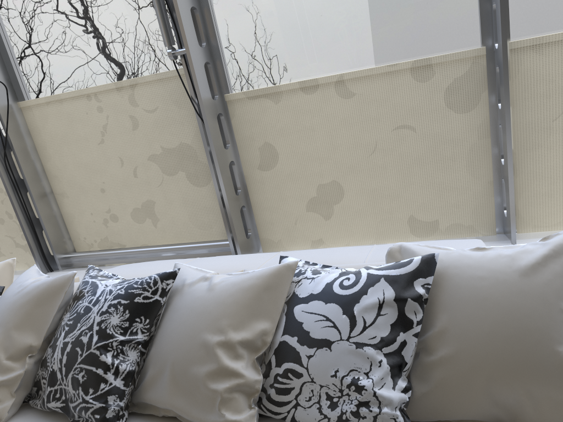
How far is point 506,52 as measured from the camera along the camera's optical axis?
87.1 inches

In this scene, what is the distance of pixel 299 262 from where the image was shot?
5.64 feet

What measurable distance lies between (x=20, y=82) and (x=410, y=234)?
8.97 feet

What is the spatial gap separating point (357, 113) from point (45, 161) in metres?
2.18

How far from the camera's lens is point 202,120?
2.77m

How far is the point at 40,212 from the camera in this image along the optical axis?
3.39 meters

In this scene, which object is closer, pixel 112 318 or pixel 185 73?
pixel 112 318

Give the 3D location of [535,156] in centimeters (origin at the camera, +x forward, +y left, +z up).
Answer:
(258, -134, 29)

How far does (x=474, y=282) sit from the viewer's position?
1373mm

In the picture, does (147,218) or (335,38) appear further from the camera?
(147,218)

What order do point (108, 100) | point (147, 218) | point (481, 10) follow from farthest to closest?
point (147, 218)
point (108, 100)
point (481, 10)

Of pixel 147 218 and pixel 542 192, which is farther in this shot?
pixel 147 218

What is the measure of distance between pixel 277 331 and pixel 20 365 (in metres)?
0.96

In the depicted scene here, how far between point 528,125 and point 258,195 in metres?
1.57

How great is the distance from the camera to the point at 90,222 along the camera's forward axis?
3498 millimetres

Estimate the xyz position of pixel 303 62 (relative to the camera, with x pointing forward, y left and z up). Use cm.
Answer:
(276, -12, 84)

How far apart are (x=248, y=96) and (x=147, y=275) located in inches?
47.9

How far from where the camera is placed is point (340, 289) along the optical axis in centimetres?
144

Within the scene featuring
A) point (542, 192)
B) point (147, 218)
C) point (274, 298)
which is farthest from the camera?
point (147, 218)

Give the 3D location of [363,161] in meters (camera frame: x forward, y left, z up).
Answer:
(2.82, -0.48, 0.29)

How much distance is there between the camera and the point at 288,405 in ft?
4.60

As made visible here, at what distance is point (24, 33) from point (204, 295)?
2523mm

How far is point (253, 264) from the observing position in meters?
2.14
